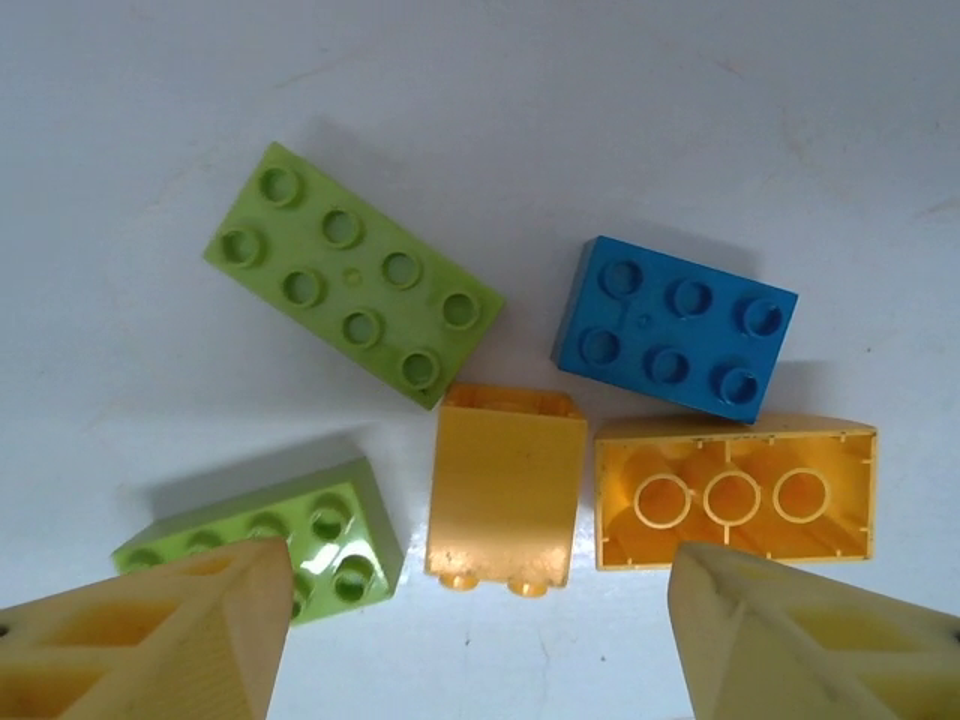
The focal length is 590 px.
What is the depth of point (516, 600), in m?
0.163
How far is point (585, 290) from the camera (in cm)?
13.3
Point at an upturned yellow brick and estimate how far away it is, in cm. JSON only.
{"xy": [735, 492], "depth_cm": 13.6}
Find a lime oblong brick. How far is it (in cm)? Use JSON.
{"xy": [351, 275], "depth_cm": 13.3}
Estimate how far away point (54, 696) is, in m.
0.060
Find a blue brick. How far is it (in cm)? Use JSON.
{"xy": [678, 324], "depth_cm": 13.3}
